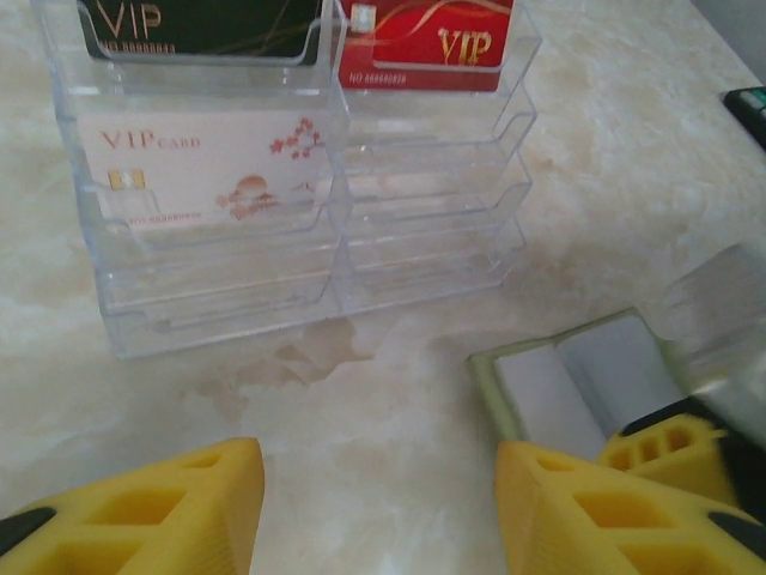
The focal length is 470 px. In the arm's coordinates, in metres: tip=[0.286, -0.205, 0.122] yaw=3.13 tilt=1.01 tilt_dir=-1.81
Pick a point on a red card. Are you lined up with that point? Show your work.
Red card: pixel (437, 42)
Going straight down, the gripper lands at: (280, 508)
Gap right in the image ≈ 0.033 m
Gap up in the image ≈ 0.178 m
Image right, in the arm's axes = (cos(yaw), sin(yaw)) = (cos(3.13), sin(3.13)) = (-1.000, 0.012)
Image up, in the arm's axes = (-sin(yaw), cos(yaw)) = (-0.012, -1.000)
Move = gap right * image right + gap up * image up = 0.033 * (-1.000, 0.012) + 0.178 * (-0.012, -1.000) = (-0.035, -0.178) m
Goal = tip + move = (0.286, -0.205) + (-0.035, -0.178) = (0.251, -0.383) m
Distance to move = sqrt((-0.035)^2 + (-0.178)^2) = 0.181 m
Lined up (within 0.02 m)? 0.181 >= 0.02, so no
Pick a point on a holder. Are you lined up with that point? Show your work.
Holder: pixel (216, 270)
Going straight down, the gripper lands at: (280, 508)
Gap right in the image ≈ -0.041 m
Gap up in the image ≈ 0.100 m
Image right, in the arm's axes = (cos(yaw), sin(yaw)) = (cos(3.13), sin(3.13)) = (-1.000, 0.012)
Image up, in the arm's axes = (-sin(yaw), cos(yaw)) = (-0.012, -1.000)
Move = gap right * image right + gap up * image up = -0.041 * (-1.000, 0.012) + 0.100 * (-0.012, -1.000) = (0.040, -0.100) m
Goal = tip + move = (0.286, -0.205) + (0.040, -0.100) = (0.326, -0.305) m
Distance to move = sqrt(0.040^2 + (-0.100)^2) = 0.108 m
Lined up (within 0.02 m)? 0.108 >= 0.02, so no
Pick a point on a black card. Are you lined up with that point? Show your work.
Black card: pixel (204, 24)
Going straight down, the gripper lands at: (280, 508)
Gap right in the image ≈ -0.060 m
Gap up in the image ≈ 0.153 m
Image right, in the arm's axes = (cos(yaw), sin(yaw)) = (cos(3.13), sin(3.13)) = (-1.000, 0.012)
Image up, in the arm's axes = (-sin(yaw), cos(yaw)) = (-0.012, -1.000)
Move = gap right * image right + gap up * image up = -0.060 * (-1.000, 0.012) + 0.153 * (-0.012, -1.000) = (0.058, -0.154) m
Goal = tip + move = (0.286, -0.205) + (0.058, -0.154) = (0.344, -0.359) m
Distance to move = sqrt(0.058^2 + (-0.154)^2) = 0.165 m
Lined up (within 0.02 m)? 0.165 >= 0.02, so no
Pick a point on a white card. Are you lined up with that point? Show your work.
White card: pixel (204, 174)
Going straight down, the gripper lands at: (280, 508)
Gap right in the image ≈ -0.050 m
Gap up in the image ≈ 0.111 m
Image right, in the arm's axes = (cos(yaw), sin(yaw)) = (cos(3.13), sin(3.13)) = (-1.000, 0.012)
Image up, in the arm's axes = (-sin(yaw), cos(yaw)) = (-0.012, -1.000)
Move = gap right * image right + gap up * image up = -0.050 * (-1.000, 0.012) + 0.111 * (-0.012, -1.000) = (0.049, -0.112) m
Goal = tip + move = (0.286, -0.205) + (0.049, -0.112) = (0.335, -0.317) m
Distance to move = sqrt(0.049^2 + (-0.112)^2) = 0.122 m
Lined up (within 0.02 m)? 0.122 >= 0.02, so no
